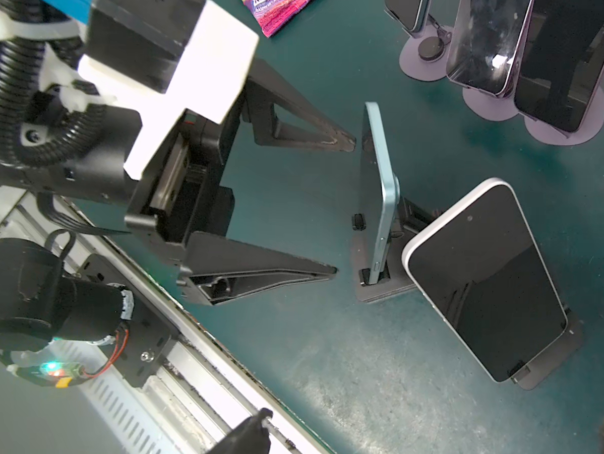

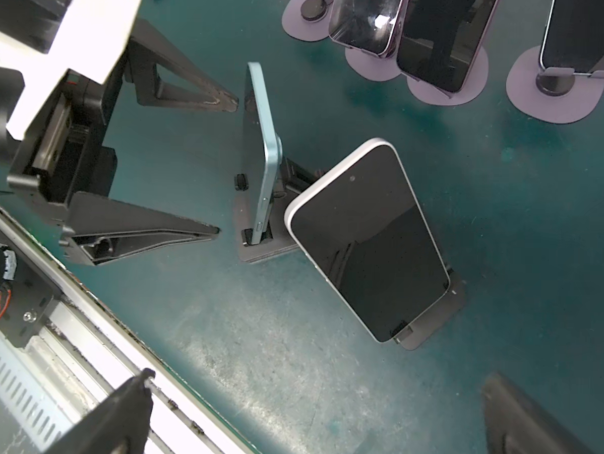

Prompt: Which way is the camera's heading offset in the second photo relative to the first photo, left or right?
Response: right

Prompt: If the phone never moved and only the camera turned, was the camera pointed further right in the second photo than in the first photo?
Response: yes

